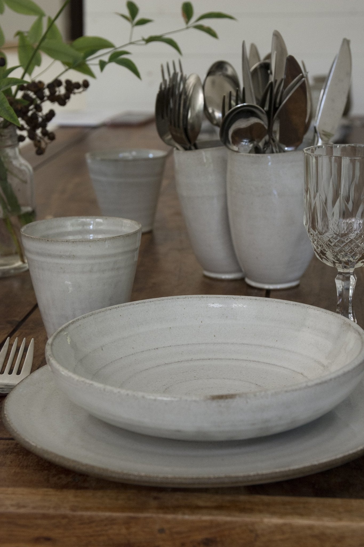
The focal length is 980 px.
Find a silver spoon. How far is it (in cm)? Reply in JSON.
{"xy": [192, 107], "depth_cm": 99.9}
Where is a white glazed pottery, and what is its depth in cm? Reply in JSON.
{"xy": [268, 218], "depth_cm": 95.3}
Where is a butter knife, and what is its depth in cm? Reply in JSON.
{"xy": [334, 96], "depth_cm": 98.9}
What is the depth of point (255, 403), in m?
0.635
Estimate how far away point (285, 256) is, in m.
0.973
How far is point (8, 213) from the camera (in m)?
1.037
